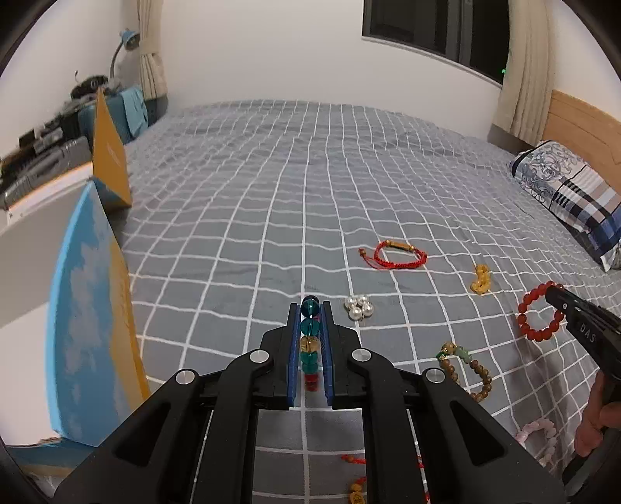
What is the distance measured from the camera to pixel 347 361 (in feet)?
0.245

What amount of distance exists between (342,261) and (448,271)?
0.465 feet

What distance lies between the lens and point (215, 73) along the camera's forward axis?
827mm

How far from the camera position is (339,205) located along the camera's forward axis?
1.237 feet

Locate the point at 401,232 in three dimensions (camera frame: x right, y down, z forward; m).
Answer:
(0.137, -0.034, 0.331)

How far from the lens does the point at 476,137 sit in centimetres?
95.4

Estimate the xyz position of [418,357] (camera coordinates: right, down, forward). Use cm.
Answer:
(9.8, 9.2, 18.4)

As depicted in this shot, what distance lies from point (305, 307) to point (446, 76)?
1292 mm

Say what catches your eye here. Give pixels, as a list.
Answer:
- brown-and-green bead bracelet [468, 368]
- pink bracelet [540, 438]
- multicoloured glass bead bracelet [310, 342]
- open blue-and-yellow box [91, 321]

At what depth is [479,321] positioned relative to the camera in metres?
0.211

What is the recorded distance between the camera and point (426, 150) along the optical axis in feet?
2.426

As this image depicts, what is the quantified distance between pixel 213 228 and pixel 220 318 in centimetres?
14.3

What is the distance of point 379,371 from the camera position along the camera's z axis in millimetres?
65

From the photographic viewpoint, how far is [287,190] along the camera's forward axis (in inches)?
15.95

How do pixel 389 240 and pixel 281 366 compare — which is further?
pixel 389 240

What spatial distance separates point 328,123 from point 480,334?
837 mm

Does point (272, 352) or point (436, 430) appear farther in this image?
point (272, 352)

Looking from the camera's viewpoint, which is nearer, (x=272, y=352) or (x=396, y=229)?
(x=272, y=352)
